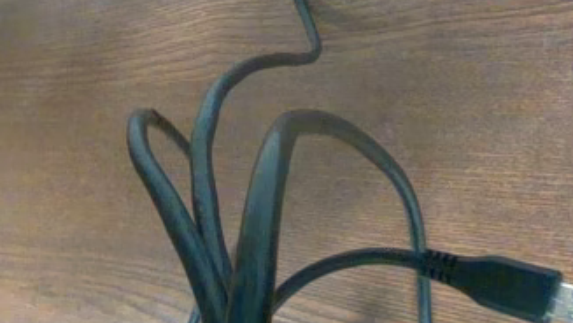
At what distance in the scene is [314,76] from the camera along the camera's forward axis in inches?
13.23

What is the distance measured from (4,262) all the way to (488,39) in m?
0.430

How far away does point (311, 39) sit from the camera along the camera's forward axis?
1.118 ft

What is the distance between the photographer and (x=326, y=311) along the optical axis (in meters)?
0.297

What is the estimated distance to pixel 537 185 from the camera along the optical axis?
0.830ft

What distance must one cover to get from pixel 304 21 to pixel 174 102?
113 mm

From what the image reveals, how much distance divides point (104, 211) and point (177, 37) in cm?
13.9

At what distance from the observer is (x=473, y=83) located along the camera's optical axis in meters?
0.280

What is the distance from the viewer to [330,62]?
0.332 m

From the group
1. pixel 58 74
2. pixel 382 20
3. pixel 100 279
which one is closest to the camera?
pixel 382 20

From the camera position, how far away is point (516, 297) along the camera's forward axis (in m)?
0.245

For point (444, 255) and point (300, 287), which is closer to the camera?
point (444, 255)

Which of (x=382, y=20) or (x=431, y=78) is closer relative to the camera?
(x=431, y=78)

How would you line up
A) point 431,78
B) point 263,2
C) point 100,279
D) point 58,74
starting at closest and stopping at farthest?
1. point 431,78
2. point 263,2
3. point 100,279
4. point 58,74

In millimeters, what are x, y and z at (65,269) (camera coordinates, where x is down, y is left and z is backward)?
(85, 174, -434)

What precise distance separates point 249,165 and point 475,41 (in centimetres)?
14.4

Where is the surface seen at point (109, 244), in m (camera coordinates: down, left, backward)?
(0.061, 0.130, -0.409)

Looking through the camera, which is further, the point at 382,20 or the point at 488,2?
the point at 382,20

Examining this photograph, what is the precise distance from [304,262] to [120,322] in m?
0.157

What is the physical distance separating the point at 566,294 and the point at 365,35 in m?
0.167

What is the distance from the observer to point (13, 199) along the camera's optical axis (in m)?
0.500

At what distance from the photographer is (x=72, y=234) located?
0.438 meters

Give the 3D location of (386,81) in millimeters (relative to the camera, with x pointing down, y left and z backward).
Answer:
(-41, -52, -308)
